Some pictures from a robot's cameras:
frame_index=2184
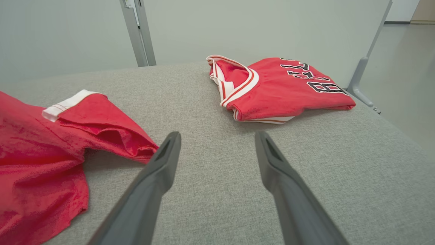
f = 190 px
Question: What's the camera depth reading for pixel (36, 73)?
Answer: Estimated at 0.616 meters.

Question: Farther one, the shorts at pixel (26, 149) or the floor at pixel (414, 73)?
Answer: the floor

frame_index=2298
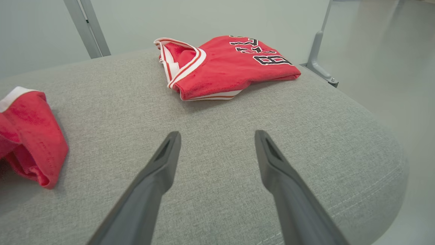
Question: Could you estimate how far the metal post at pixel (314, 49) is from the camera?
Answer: I'd estimate 0.990 meters.

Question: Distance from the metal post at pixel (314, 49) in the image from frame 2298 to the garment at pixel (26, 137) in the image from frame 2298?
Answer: That's roughly 1.154 meters.

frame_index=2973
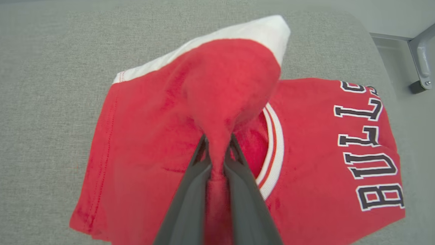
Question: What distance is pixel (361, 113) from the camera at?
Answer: The camera is 0.204 meters from pixel (361, 113).

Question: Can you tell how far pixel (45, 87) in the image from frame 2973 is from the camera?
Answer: Roughly 0.199 meters from the viewpoint.

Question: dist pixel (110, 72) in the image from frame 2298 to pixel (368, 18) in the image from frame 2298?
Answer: Looks like 3.167 meters.

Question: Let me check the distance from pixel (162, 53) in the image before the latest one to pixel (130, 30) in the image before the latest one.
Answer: Best guess: 0.411 meters.

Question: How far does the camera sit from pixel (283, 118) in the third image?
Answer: Somewhere near 0.188 meters.

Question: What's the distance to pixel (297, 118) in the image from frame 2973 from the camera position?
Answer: Close to 0.190 meters.

